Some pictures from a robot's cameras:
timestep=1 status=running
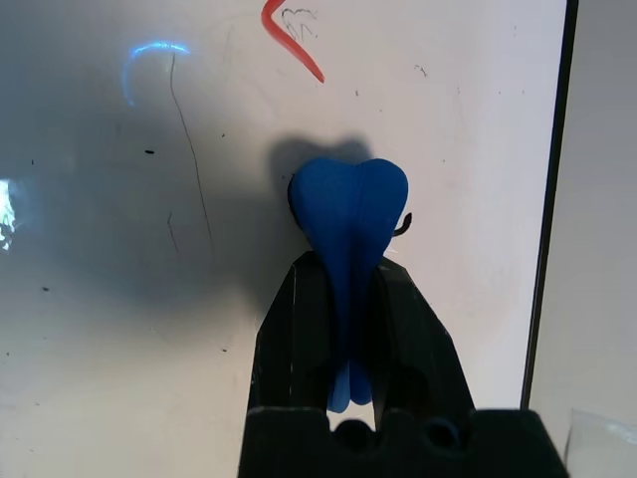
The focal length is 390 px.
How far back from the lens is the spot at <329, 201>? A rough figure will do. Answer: 11 cm.
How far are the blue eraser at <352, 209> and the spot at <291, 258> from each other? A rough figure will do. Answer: 3 cm.
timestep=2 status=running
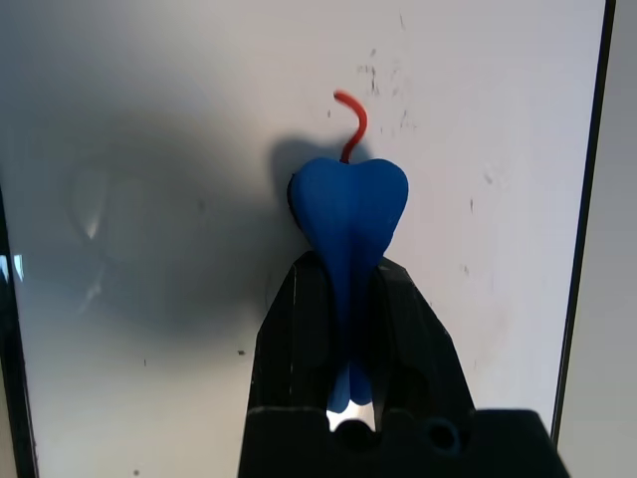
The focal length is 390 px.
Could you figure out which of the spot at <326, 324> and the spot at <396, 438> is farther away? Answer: The spot at <326, 324>.
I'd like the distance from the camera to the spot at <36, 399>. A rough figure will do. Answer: 10 cm.
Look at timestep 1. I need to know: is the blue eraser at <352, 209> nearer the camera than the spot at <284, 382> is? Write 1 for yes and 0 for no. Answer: 0
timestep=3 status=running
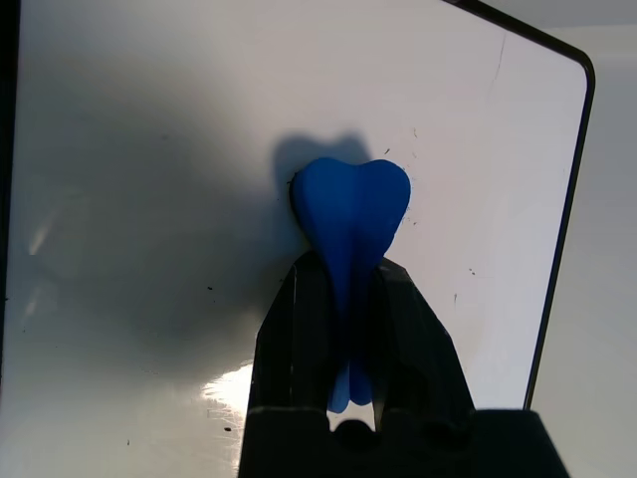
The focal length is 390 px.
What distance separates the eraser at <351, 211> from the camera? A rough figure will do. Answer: 11 cm.
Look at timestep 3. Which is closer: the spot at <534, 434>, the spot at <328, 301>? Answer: The spot at <534, 434>.
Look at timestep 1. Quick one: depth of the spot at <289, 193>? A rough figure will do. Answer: 12 cm.
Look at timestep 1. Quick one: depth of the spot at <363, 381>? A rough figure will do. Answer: 11 cm.
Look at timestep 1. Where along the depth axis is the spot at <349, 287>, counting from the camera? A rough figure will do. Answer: 11 cm.
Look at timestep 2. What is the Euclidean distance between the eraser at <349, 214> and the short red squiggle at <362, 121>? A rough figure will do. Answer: 4 cm.
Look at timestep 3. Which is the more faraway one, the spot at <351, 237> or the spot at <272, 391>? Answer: The spot at <351, 237>.
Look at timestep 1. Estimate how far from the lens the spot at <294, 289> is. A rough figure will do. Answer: 10 cm.
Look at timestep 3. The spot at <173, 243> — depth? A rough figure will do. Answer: 11 cm.
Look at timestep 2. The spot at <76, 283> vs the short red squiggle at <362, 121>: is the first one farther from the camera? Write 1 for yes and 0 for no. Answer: 0
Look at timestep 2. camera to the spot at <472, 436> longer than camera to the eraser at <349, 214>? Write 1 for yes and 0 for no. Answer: 0
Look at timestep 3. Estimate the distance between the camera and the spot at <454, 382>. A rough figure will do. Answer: 8 cm.
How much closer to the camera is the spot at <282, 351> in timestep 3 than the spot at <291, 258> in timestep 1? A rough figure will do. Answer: 5 cm.
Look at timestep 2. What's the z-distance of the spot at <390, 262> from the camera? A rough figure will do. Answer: 11 cm.
